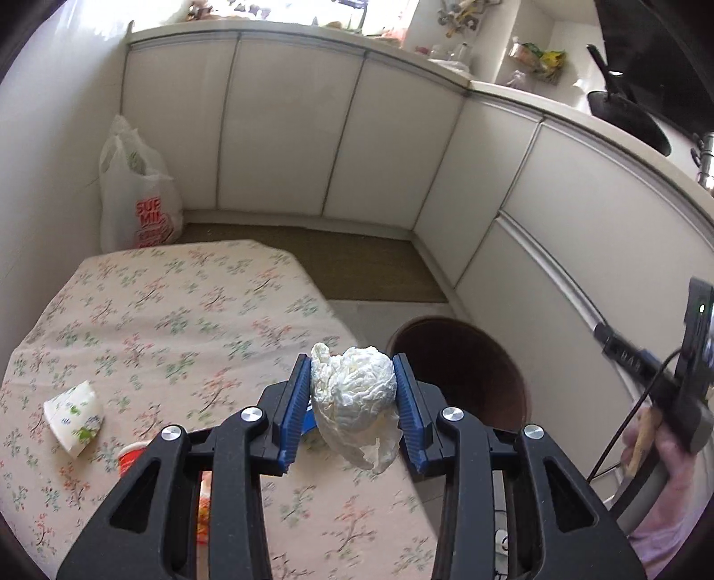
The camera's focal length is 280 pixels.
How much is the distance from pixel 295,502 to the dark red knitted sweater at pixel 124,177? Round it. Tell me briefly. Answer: I can't tell, because I don't see any dark red knitted sweater.
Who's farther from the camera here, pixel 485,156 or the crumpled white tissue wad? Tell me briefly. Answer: Looks like pixel 485,156.
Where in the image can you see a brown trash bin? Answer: 464,357
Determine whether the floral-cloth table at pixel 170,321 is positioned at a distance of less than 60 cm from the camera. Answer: yes
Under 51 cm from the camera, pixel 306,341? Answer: yes
